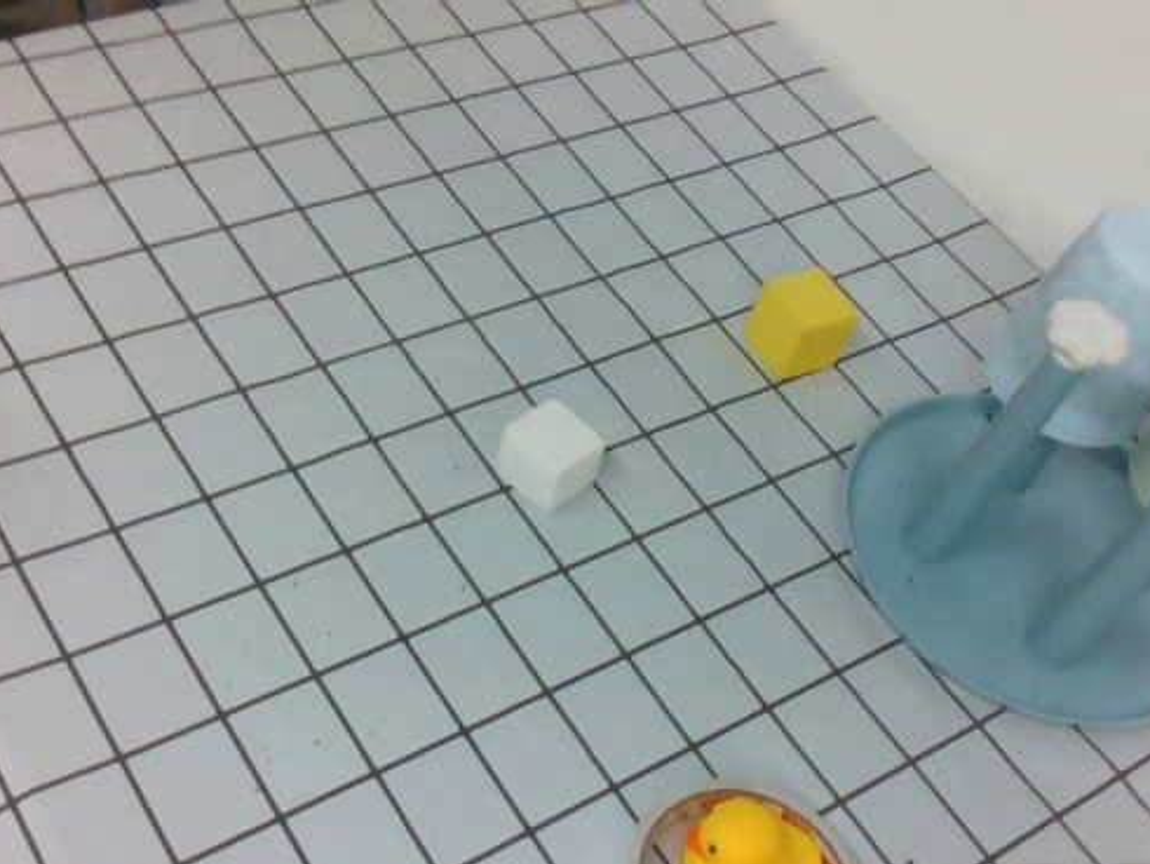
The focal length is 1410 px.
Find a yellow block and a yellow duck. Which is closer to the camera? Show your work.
Yellow block: at (801, 327), depth ≈ 66.1 cm
Yellow duck: at (754, 862), depth ≈ 49.6 cm
Depths: 49.6 < 66.1
Closer: yellow duck
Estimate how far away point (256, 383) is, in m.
0.617
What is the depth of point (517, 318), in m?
0.669
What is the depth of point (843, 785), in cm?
56.1
